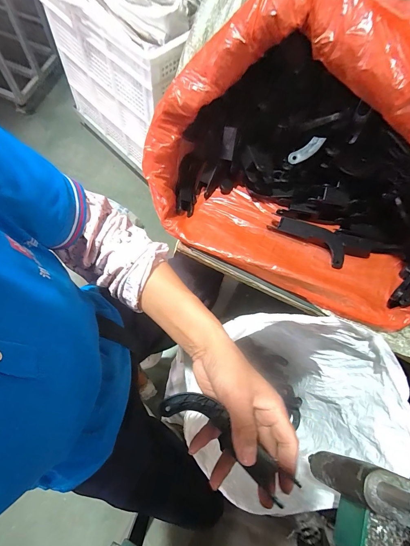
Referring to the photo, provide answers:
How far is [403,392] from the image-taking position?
41.9 centimetres

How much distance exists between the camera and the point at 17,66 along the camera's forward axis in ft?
4.24

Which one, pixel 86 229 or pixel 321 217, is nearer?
pixel 86 229

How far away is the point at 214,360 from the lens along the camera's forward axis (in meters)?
0.26

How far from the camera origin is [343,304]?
0.47 meters

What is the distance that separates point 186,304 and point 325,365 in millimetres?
383

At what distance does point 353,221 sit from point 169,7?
77.3 cm

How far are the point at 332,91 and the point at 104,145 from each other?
122.6 cm

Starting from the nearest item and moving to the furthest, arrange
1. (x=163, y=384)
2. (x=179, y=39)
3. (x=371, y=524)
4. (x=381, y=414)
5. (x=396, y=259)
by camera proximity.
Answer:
(x=371, y=524)
(x=381, y=414)
(x=396, y=259)
(x=179, y=39)
(x=163, y=384)

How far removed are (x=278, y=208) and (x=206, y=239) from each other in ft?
0.50

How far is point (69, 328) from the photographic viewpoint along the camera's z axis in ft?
0.86

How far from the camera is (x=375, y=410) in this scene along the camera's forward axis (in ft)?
1.46

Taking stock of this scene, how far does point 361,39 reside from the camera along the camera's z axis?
369mm

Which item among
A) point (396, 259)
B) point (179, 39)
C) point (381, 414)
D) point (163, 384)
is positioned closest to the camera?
point (381, 414)

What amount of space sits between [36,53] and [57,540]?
2045mm

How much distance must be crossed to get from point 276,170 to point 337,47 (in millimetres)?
171

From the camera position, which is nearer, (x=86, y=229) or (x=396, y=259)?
(x=86, y=229)

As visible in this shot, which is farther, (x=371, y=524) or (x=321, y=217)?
(x=321, y=217)

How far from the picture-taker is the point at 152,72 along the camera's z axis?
3.051 ft

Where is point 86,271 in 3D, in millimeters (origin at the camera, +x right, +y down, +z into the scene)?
(-160, 6, 360)

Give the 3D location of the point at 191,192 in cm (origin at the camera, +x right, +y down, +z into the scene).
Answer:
(-3.2, -13.6, 56.5)

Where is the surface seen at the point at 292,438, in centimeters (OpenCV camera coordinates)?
(8.1, 15.9, 23.5)

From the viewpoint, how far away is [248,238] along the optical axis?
53.7cm
